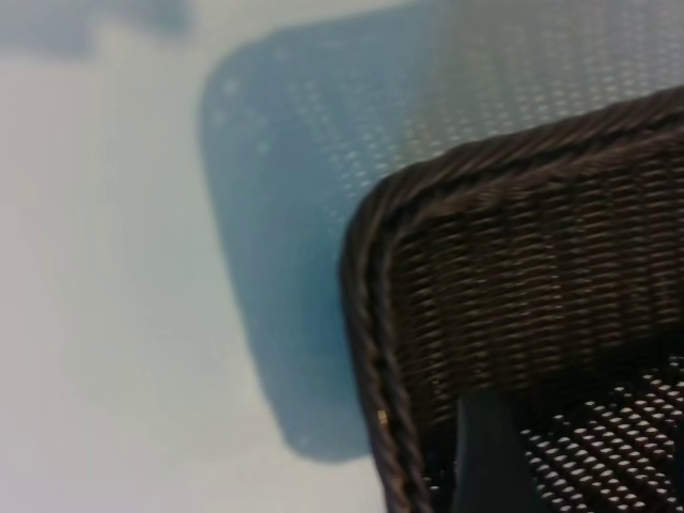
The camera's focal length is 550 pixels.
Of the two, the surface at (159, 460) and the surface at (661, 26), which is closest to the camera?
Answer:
the surface at (159, 460)
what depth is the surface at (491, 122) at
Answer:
0.32 metres
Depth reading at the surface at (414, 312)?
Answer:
0.31 metres
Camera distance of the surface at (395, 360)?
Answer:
0.21 metres
